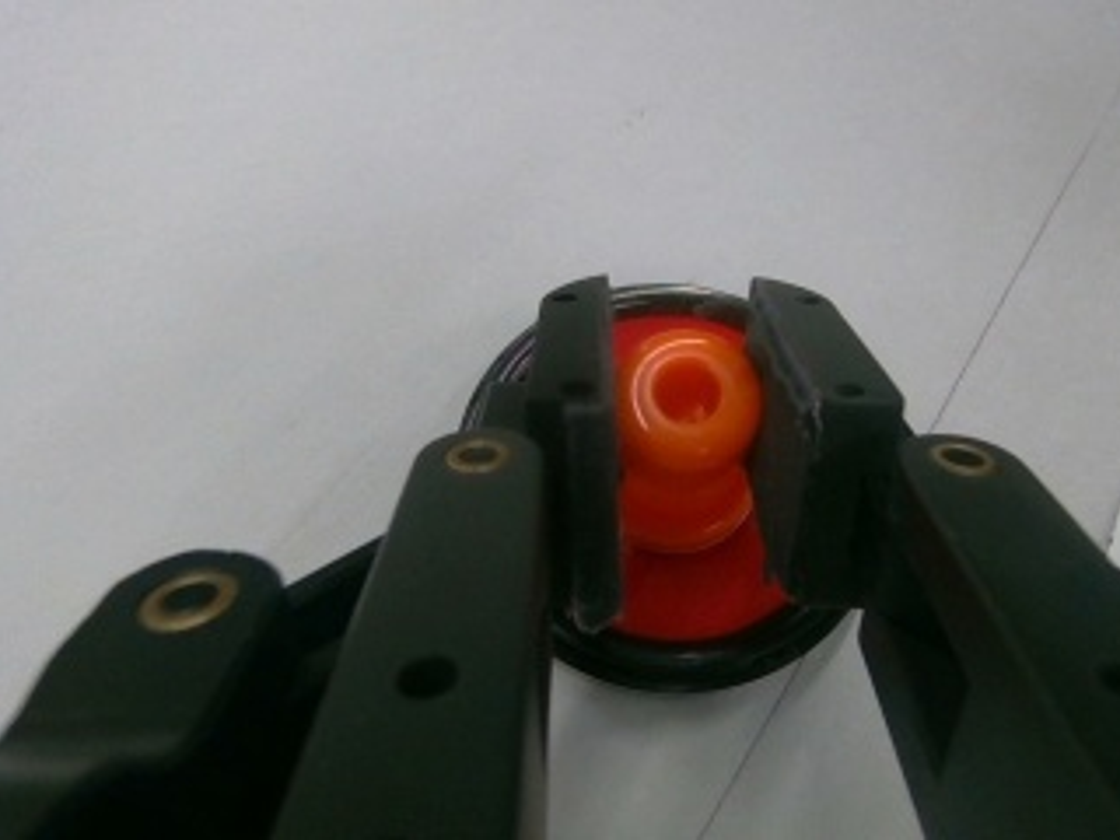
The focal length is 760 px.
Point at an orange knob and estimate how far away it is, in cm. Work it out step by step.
Pixel: (684, 376)
Edges: (687, 330), (687, 551)
Apparent size = 551 − 330 = 221 px
True size ≈ 3.0 cm
Depth = focal length × true size / apparent size = 760 × 3.0 / 221 = 10.3 cm
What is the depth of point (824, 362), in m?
0.087
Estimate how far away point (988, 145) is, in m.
0.168
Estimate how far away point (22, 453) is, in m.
0.127
